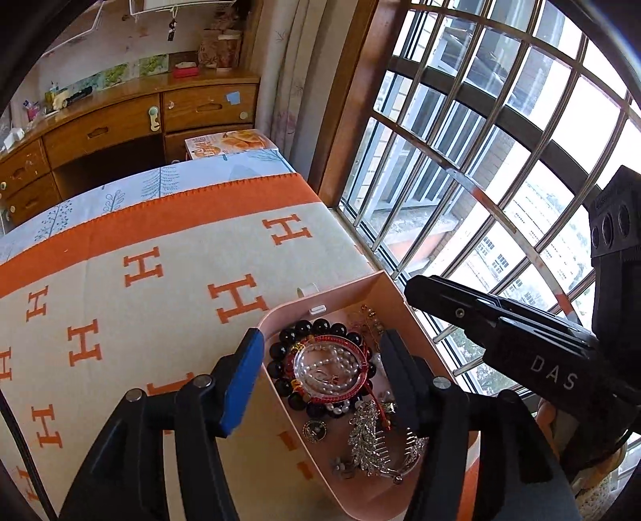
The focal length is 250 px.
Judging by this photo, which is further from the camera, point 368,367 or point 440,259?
point 440,259

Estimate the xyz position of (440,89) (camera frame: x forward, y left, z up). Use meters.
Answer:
(0.417, -0.290, 0.438)

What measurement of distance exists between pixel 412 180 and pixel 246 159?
1.382 feet

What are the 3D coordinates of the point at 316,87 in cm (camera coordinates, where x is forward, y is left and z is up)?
(65.3, 0.9, 61.6)

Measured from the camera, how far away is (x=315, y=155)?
782 millimetres

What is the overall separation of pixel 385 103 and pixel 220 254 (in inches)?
26.48

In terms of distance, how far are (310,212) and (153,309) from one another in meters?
0.22

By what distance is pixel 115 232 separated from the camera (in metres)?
0.23

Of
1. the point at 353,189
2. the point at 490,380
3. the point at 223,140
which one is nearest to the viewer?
the point at 490,380

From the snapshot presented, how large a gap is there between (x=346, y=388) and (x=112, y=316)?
22.7 cm

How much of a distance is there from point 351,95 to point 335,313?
64.1 centimetres

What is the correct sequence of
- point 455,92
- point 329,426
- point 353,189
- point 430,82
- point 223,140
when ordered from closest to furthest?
point 329,426
point 455,92
point 430,82
point 223,140
point 353,189

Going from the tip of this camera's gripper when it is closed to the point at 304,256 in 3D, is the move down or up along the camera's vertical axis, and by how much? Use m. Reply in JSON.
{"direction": "up", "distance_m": 0.052}

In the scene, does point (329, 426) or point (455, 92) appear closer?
point (329, 426)

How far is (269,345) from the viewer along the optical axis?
0.635 ft

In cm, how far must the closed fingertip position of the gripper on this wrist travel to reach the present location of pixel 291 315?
6.5

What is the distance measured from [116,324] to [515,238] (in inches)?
24.41

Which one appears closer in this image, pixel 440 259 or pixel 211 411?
pixel 211 411

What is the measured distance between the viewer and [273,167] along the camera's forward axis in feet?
1.23

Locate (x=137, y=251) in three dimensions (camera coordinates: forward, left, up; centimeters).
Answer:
(22.3, 20.6, 2.3)

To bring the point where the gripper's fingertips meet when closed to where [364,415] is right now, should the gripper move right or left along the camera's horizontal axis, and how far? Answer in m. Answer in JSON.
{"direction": "right", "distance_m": 0.032}

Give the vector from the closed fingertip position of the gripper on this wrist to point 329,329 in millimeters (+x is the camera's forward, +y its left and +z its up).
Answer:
(80, -9, -15)

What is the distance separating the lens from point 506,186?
36.8 centimetres

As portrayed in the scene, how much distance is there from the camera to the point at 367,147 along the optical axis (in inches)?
29.01

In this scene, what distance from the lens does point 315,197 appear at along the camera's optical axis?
34.5cm

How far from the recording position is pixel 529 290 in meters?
0.37

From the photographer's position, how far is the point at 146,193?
0.928 feet
